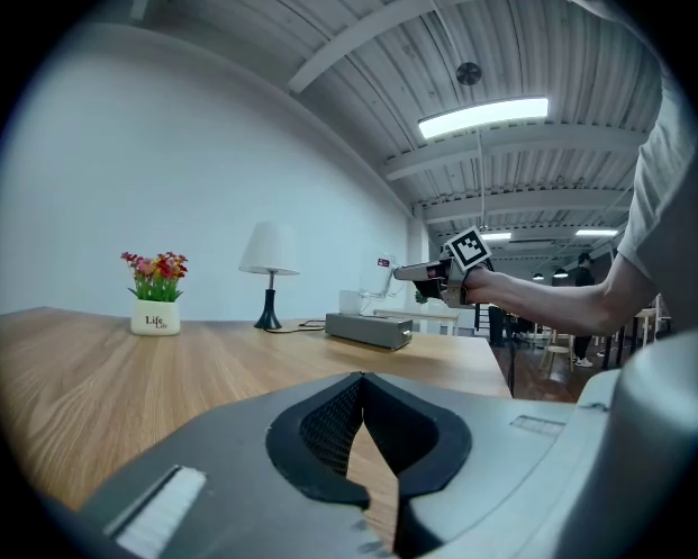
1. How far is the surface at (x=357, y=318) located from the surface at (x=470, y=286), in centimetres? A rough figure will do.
28 centimetres
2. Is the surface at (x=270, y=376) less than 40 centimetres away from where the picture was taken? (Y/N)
Y
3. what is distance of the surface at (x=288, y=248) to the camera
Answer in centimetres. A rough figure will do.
55 centimetres
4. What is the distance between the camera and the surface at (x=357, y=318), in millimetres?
440 millimetres
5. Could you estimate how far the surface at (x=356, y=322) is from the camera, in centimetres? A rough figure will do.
44 centimetres
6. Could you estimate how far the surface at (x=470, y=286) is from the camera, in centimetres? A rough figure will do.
30 centimetres
